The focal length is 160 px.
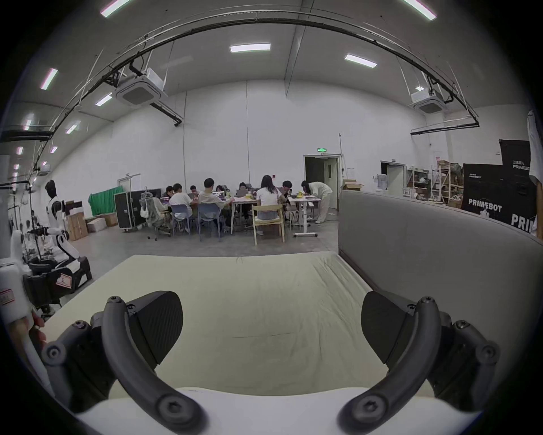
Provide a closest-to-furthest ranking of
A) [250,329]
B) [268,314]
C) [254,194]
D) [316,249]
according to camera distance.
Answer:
[250,329] < [268,314] < [316,249] < [254,194]

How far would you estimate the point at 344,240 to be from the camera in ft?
3.723

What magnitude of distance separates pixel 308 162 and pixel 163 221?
5.829 m

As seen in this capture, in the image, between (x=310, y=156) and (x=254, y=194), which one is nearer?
(x=254, y=194)

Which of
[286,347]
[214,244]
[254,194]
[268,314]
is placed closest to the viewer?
[286,347]

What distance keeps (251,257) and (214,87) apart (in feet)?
23.105

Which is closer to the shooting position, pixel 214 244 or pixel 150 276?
pixel 150 276

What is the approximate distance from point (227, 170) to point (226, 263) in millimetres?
5114

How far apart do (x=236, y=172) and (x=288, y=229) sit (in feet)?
10.527

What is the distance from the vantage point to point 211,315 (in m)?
0.633

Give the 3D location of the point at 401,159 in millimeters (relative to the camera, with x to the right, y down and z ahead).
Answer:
(6467, -2897, 5941)

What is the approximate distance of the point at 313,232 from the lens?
3197 millimetres

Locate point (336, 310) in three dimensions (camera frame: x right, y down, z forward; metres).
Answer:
(0.304, 0.431, 0.634)

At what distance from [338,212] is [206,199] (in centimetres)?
456.0

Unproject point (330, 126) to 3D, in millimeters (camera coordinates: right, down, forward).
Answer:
(2377, -3647, 5508)

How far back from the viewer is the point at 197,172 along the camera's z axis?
18.340ft

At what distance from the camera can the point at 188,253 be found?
8.386 feet

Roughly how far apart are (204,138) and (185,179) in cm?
177.7

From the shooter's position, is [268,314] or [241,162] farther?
[241,162]

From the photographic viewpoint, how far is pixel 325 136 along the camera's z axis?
18.342ft

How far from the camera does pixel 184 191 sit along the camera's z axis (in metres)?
5.704

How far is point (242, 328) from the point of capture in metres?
0.569

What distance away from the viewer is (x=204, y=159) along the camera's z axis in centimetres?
550.9
